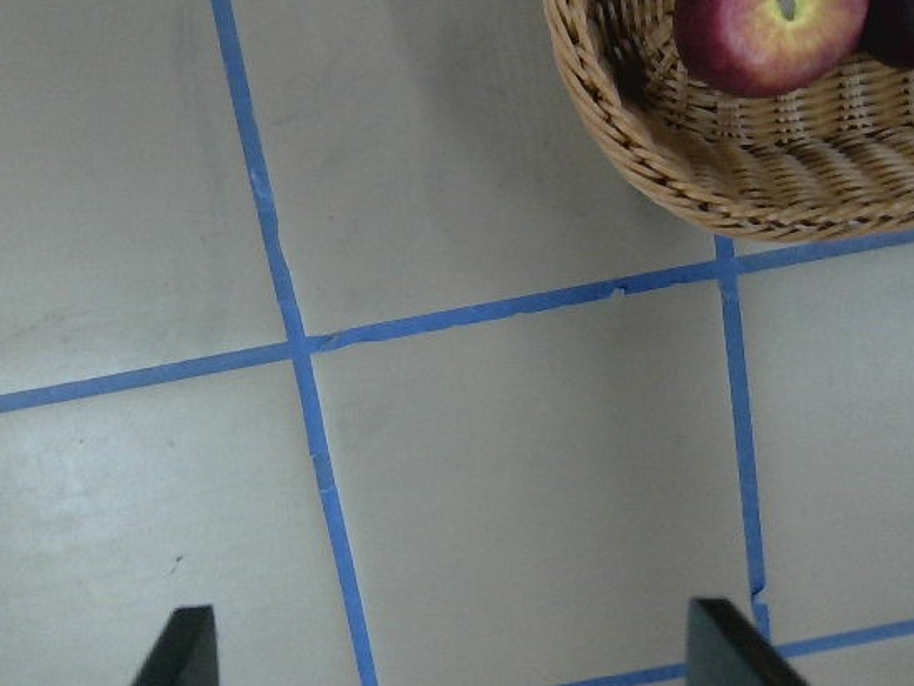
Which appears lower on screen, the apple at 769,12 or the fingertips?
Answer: In the picture, the fingertips appear lower than the apple at 769,12.
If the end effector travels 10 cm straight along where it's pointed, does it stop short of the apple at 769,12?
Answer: Yes.
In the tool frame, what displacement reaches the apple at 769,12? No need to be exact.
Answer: Move 0.15 m to the right, 0.18 m up and 0.18 m forward.
